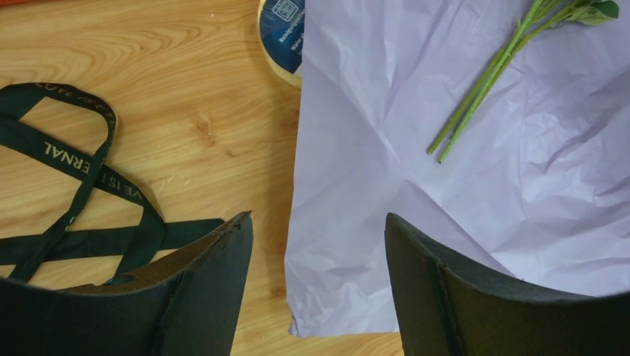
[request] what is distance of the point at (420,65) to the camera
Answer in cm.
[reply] 34.0
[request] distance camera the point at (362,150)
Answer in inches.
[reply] 12.9
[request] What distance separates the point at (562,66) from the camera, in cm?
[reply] 37.4
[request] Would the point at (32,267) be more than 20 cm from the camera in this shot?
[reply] yep
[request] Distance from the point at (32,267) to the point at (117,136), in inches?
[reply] 5.1
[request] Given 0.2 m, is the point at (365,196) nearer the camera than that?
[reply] nope
